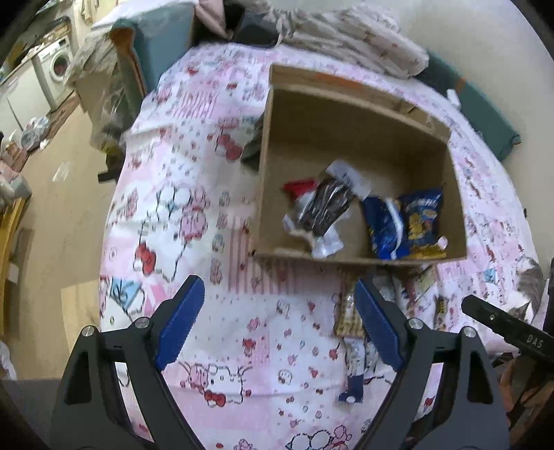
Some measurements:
1. What's the distance to the pink cartoon-print bed cover at (194, 215) from the camera position, in centimetres?
roughly 26.7 centimetres
2. Is it pixel (302, 127) or pixel (134, 156) that's farther from the camera?
pixel (134, 156)
3. How much distance lies between the pink cartoon-print bed cover at (194, 215) and the open cardboard box at (346, 114), point to point, in centimetres?
roughly 23.7 centimetres
4. distance from camera to the open cardboard box at (346, 114), in centimetres?
roughly 23.8 centimetres
